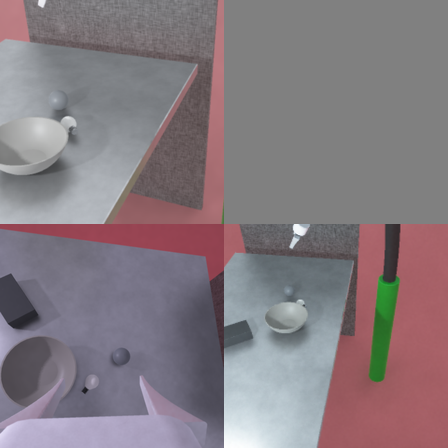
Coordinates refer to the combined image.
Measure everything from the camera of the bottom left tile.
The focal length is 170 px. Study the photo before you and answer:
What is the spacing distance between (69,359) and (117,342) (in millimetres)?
131

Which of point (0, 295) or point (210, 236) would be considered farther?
point (210, 236)

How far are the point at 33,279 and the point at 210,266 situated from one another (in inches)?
56.21

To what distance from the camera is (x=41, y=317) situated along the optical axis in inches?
17.36

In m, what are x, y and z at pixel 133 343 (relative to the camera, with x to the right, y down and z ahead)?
(0.057, 0.020, 0.466)

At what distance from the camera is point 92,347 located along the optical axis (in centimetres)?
44.4

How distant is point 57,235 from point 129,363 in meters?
1.179

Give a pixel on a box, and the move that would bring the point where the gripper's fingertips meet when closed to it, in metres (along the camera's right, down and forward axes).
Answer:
[14, 303], offset (-0.216, -0.117, 0.244)

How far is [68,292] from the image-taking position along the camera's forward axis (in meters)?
0.470

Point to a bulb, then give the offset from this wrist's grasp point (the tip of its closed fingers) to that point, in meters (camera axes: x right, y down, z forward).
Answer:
[90,383], offset (-0.039, 0.065, 0.234)

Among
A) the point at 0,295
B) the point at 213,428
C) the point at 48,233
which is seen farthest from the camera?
the point at 48,233

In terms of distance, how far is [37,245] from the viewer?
19.30 inches

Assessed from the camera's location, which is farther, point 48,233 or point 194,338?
point 48,233

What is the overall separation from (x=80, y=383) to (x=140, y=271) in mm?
365

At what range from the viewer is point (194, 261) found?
0.575 meters

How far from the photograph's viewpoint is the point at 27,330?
427 mm

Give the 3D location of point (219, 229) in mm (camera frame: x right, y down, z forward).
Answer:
(940, -929, 1528)

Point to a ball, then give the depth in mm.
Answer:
(121,356), 408 mm

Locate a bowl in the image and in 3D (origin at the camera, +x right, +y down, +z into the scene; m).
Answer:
(36, 369), at (-0.175, 0.077, 0.404)

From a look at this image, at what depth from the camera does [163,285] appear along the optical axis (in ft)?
1.738

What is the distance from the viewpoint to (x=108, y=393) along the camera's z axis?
422 mm
